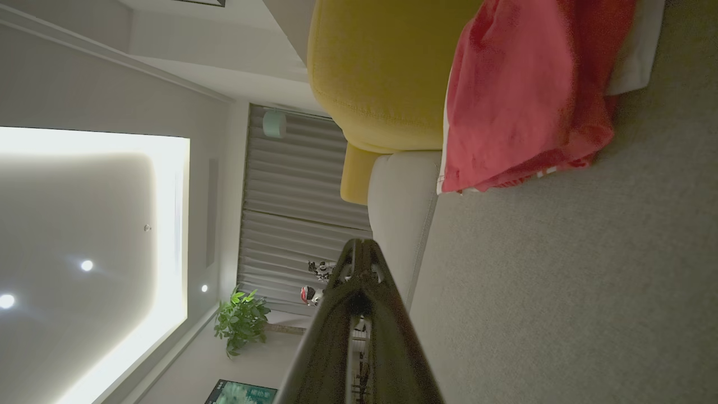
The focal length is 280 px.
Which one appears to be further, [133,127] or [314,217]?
[314,217]

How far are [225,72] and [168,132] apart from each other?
1.220 meters

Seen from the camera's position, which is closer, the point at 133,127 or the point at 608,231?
the point at 608,231

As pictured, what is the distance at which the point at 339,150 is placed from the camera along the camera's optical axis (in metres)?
3.752

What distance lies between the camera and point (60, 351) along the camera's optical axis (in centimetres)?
178.7

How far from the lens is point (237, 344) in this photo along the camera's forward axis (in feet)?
11.077

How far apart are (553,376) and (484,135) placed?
0.539 ft

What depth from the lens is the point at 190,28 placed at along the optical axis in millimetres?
1729

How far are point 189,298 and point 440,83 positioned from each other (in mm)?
4030

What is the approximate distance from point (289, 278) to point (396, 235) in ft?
12.029

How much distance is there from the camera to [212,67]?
1798mm

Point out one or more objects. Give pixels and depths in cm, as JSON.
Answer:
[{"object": "plant", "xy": [242, 322], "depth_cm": 343.1}, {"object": "red garment", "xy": [521, 90], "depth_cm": 16.6}]

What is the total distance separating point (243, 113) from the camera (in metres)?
3.590

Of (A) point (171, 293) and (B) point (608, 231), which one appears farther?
(A) point (171, 293)

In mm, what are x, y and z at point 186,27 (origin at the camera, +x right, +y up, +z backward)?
(-1117, 1270, -1728)

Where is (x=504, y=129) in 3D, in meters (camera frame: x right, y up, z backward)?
(0.090, 0.059, -0.172)

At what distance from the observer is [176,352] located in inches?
123.78

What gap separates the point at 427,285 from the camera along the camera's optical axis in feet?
1.382
